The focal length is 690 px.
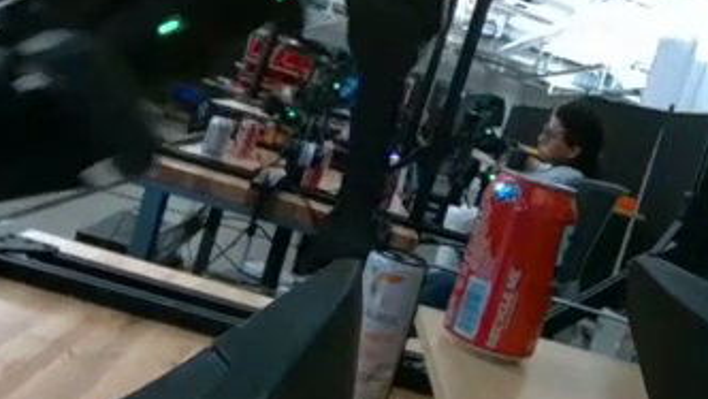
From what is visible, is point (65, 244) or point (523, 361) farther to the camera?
point (65, 244)

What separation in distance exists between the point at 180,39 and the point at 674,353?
28.1cm

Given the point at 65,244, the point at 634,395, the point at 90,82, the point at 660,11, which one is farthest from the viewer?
the point at 660,11

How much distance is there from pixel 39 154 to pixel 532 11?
5.25 metres

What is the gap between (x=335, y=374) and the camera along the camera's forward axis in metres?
0.09

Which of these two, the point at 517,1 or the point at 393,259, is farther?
the point at 517,1

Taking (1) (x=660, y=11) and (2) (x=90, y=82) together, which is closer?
(2) (x=90, y=82)

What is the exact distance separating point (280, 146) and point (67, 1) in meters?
2.01

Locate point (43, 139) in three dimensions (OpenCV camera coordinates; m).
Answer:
(-0.113, -0.022, 0.268)

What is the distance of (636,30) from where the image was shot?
488.0 centimetres

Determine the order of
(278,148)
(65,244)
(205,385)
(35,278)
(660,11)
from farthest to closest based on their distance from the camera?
1. (660,11)
2. (278,148)
3. (65,244)
4. (35,278)
5. (205,385)

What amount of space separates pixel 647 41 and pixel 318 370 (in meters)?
5.38

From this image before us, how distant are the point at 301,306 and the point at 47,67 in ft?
0.62

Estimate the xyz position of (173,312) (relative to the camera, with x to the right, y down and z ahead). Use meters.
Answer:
(-0.190, 0.120, 0.774)

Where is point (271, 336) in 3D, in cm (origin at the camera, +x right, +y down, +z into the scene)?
(-0.9, 1.5, 8.0)

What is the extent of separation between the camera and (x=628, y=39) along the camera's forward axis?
16.114 feet

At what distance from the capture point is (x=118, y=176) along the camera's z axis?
26.4 cm

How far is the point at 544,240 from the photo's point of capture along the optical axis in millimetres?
443

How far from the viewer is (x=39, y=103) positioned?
0.841 ft

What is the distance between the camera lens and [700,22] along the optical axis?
184.24 inches

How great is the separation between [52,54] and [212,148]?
1.90 metres

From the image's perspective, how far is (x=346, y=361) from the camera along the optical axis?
95mm

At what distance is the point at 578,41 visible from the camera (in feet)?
16.49
